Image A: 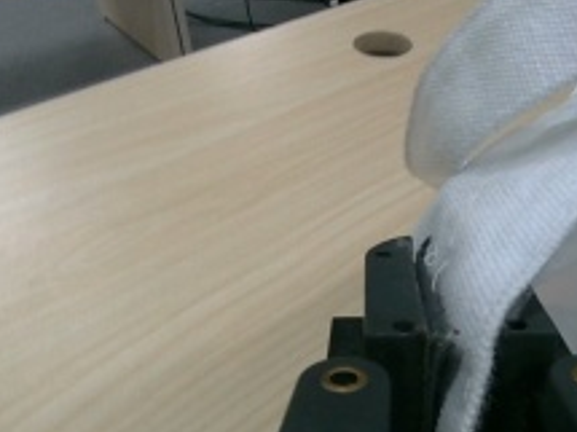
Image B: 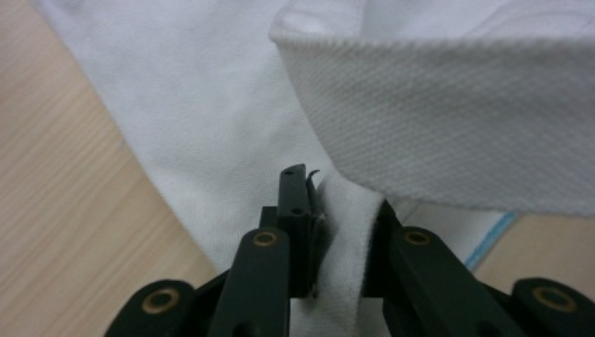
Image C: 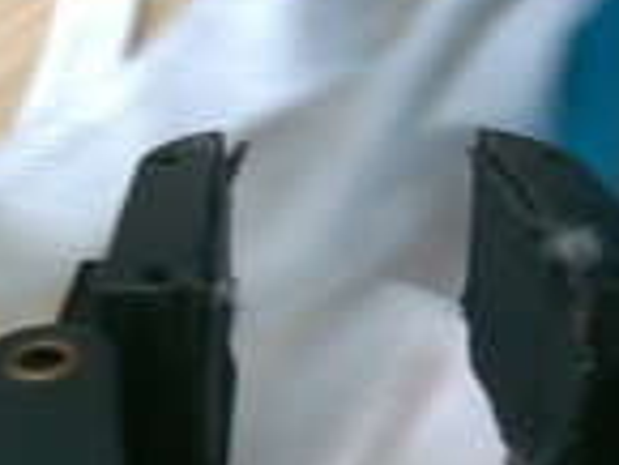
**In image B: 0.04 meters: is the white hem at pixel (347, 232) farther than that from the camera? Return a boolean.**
True

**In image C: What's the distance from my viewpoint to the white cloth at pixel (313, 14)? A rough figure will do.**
The camera is 0.23 meters from the white cloth at pixel (313, 14).

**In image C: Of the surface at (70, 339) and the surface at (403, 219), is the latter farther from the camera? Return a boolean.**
True

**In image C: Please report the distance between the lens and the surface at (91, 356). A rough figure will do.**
About 0.07 meters.

